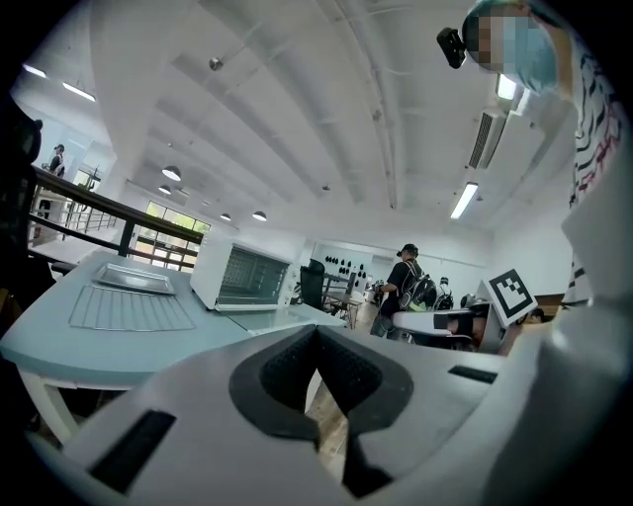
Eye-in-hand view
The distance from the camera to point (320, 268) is 205cm.
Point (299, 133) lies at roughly 272cm from the camera.
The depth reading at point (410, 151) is 220cm.
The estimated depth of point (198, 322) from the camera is 35cm.
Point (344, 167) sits 340cm from the camera.
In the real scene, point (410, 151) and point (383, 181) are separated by 117cm, point to point.
